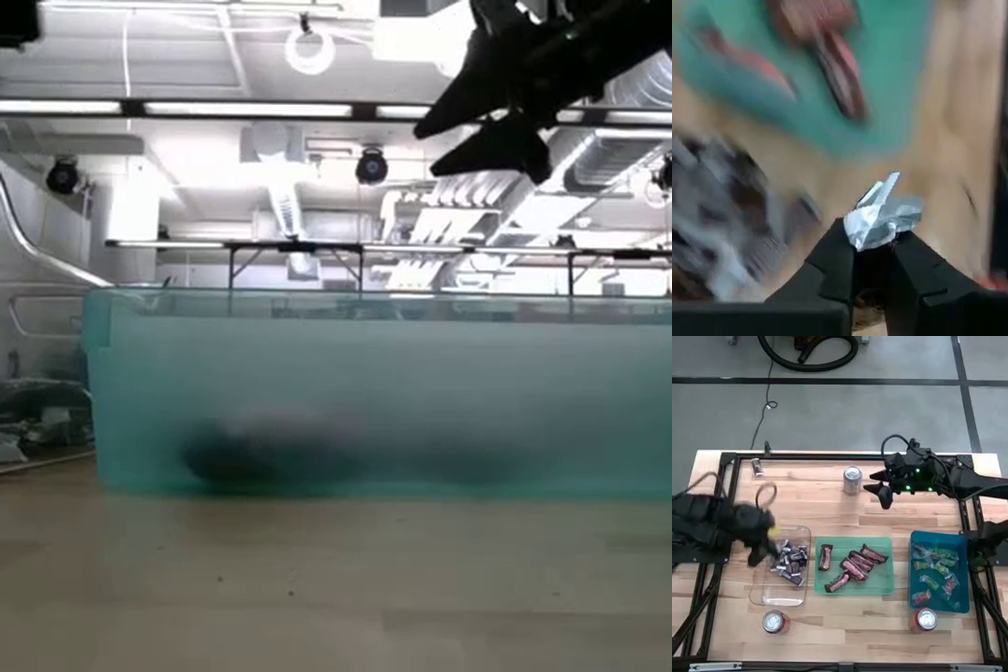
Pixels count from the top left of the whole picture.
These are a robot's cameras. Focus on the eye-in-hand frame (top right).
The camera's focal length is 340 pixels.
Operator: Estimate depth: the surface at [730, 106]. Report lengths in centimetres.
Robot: About 27.7 cm from the camera.
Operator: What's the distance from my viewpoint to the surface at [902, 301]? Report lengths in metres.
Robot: Approximately 0.068 m.
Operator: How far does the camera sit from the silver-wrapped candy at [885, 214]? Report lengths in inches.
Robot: Approximately 3.4 in.
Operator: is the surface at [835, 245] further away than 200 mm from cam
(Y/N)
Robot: N
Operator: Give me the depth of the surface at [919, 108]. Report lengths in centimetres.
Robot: 39.4 cm or so.
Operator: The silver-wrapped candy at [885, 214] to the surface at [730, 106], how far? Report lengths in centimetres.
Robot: Approximately 22.5 cm.
